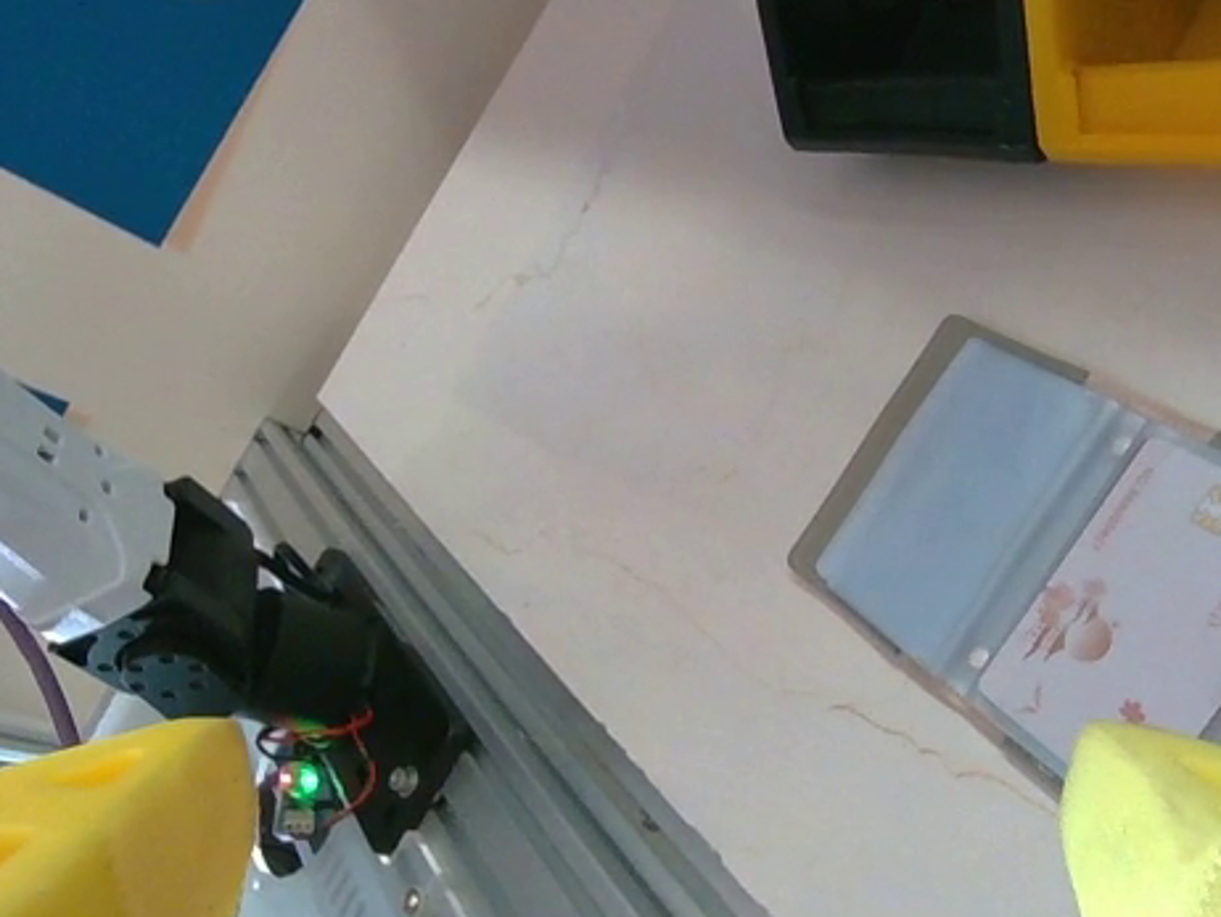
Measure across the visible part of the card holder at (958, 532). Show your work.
Real size ≈ 10.4 cm
Opposite edges: (1050, 783), (1205, 429)
Size in the image = √((1205 − 1050)² + (783 − 429)²) = 386 px
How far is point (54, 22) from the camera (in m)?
0.639
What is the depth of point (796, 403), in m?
0.398
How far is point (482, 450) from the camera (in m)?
0.550
